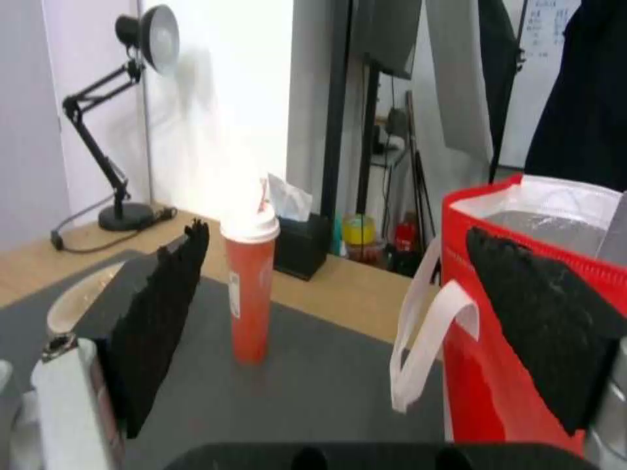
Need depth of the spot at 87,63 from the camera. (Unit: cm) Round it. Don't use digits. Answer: one hundred five centimetres
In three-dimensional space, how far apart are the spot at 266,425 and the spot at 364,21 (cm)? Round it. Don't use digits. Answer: sixty-six centimetres
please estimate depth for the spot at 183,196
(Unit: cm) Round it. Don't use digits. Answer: one hundred seven centimetres
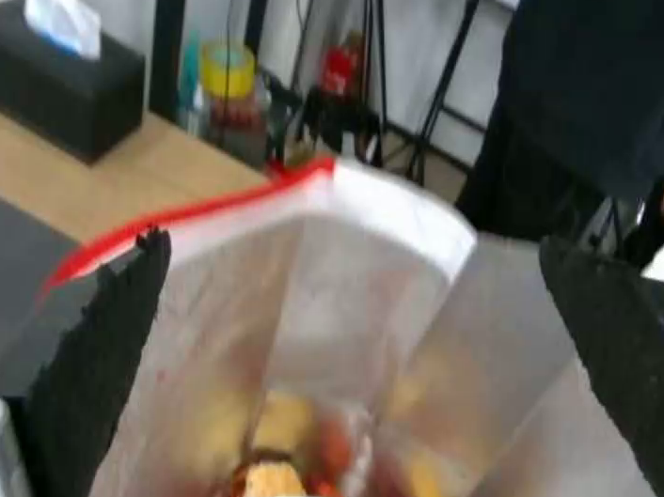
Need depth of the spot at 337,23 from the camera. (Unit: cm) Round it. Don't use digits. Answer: two hundred forty-five centimetres
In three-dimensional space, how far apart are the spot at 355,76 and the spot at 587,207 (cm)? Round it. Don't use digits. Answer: one hundred seventy-seven centimetres
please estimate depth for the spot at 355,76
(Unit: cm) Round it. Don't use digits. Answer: two hundred fifty-five centimetres
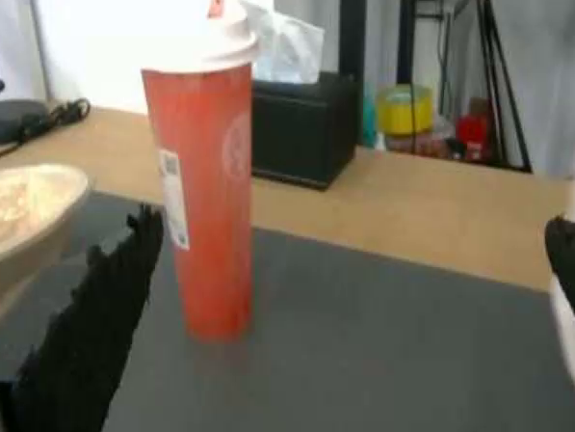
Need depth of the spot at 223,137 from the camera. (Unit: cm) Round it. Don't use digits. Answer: thirty-three centimetres
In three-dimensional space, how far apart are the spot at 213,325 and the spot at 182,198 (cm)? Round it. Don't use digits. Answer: nine centimetres
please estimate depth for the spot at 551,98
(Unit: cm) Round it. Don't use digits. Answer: two hundred thirty-six centimetres
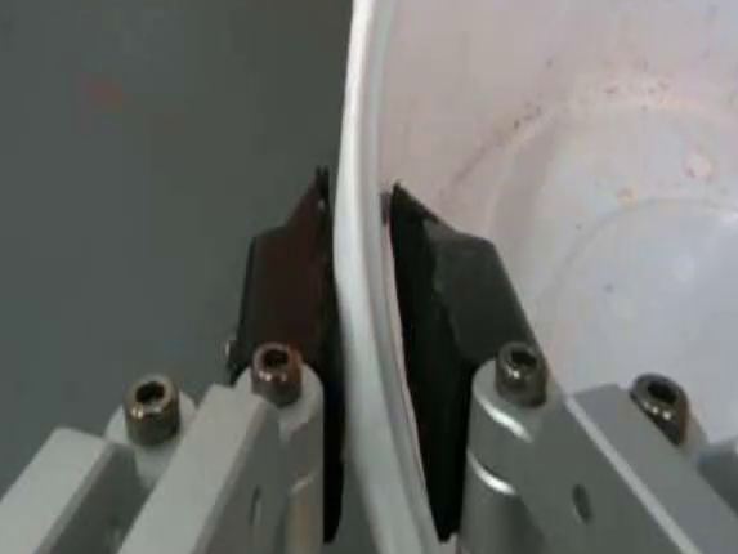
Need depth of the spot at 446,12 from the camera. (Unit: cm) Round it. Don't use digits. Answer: sixteen centimetres
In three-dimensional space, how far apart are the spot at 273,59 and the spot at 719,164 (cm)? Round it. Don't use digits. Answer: fifteen centimetres
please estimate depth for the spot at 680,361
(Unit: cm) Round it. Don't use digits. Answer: nineteen centimetres
